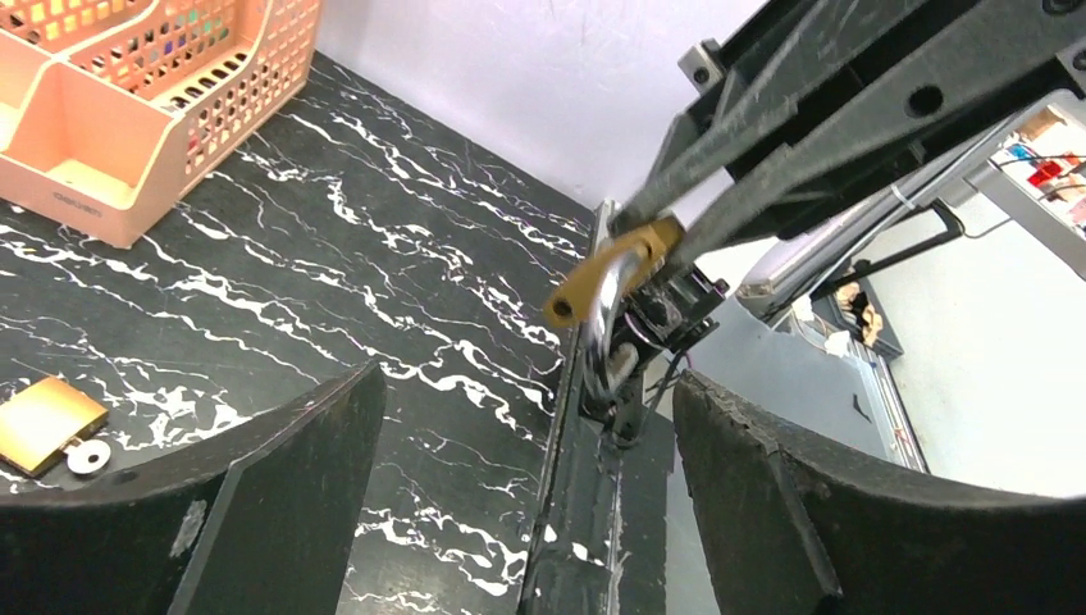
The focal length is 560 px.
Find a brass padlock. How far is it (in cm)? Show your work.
Position in the image: (50, 415)
Edges: (51, 377), (54, 461)
Size in pixels = √((54 - 51)² + (461 - 377)²) = 84 px
Real size ≈ 5.1 cm
Depth = focal length · real size / size in pixels = 560 · 5.1 / 84 = 34.0 cm
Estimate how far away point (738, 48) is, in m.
0.194
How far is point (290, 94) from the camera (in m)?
0.607
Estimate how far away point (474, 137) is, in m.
0.755
